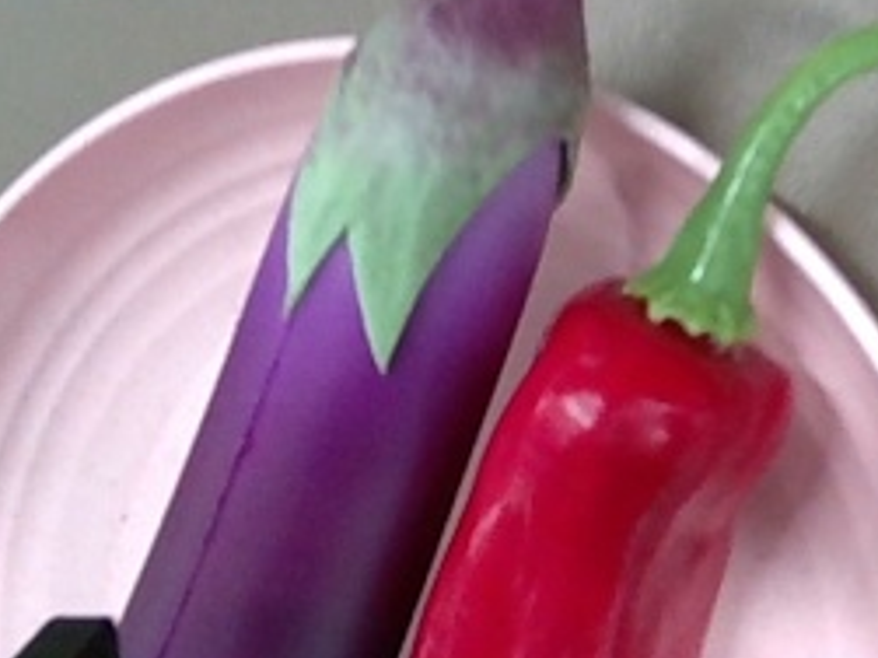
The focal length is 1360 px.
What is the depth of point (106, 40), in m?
0.255
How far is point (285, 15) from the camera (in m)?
0.243
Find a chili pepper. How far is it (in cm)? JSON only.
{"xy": [578, 617], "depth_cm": 16.8}
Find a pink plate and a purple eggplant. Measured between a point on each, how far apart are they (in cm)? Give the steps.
Pink plate: at (40, 390), depth ≈ 23.7 cm
Purple eggplant: at (355, 460), depth ≈ 17.0 cm
Offset in the image plane ≈ 6.8 cm
Depth offset = 23.7 - 17.0 = 6.7 cm
Total distance = √(offset in the image plane² + depth offset²) = √(6.8² + 6.7²) = 9.5 cm
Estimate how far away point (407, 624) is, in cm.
18.7
